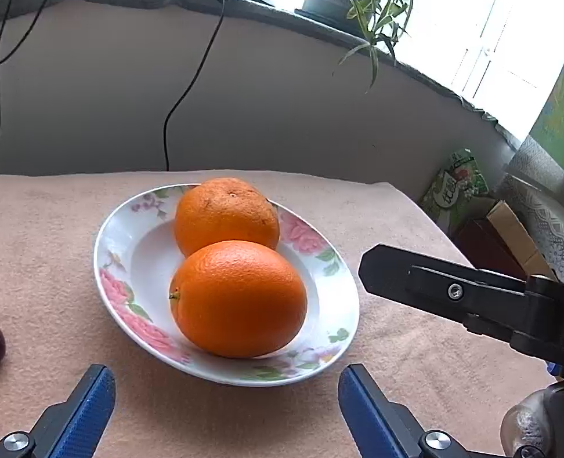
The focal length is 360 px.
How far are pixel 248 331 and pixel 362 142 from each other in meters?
0.564

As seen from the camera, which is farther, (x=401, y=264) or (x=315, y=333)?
(x=315, y=333)

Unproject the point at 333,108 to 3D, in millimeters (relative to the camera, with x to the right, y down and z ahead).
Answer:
(90, -204, 575)

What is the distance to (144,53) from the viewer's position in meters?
0.375

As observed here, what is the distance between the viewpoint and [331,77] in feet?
1.758

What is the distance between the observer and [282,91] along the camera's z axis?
51.0cm

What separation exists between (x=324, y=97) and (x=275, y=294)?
45.7 centimetres

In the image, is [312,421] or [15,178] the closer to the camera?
[312,421]

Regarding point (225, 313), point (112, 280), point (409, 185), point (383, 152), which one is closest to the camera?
point (225, 313)

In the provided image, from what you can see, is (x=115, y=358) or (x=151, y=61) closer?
(x=115, y=358)

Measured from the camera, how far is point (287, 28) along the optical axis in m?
0.449

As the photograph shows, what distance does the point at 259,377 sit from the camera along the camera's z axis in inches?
6.49

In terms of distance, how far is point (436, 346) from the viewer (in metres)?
0.272

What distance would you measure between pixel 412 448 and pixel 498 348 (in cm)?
32.3

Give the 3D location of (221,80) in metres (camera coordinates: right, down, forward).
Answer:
(-0.074, -0.203, 0.450)

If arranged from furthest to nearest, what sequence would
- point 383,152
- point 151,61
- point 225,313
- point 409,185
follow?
1. point 409,185
2. point 383,152
3. point 151,61
4. point 225,313

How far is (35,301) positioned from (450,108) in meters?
0.831

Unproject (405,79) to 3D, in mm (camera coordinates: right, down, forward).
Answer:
(241, -287, 610)

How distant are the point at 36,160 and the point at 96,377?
1.330 ft

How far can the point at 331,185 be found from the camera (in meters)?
0.455

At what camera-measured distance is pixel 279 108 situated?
52.4 centimetres

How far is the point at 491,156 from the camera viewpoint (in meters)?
0.941

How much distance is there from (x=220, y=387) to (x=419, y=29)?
186.1 cm
